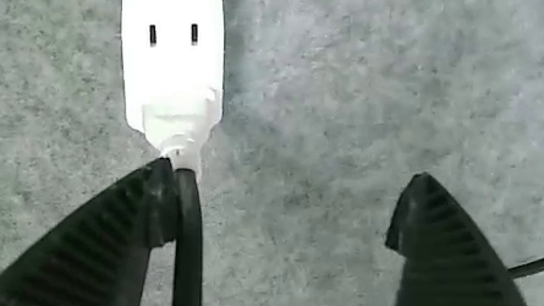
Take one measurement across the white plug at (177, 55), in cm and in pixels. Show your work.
True span: about 2.8 cm
Endpoints: (122, 55), (223, 55)
Span in pixels = 223 - 122 = 101 px
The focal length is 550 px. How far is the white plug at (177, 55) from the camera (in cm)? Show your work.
Distance = focal length * true span / span in pixels = 550 * 2.8 / 101 = 15.2 cm
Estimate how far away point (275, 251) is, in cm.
22.1
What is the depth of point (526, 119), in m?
0.203
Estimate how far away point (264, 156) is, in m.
0.202
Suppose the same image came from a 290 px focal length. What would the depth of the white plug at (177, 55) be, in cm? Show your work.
Distance = focal length * true span / span in pixels = 290 * 2.8 / 101 = 8.0 cm
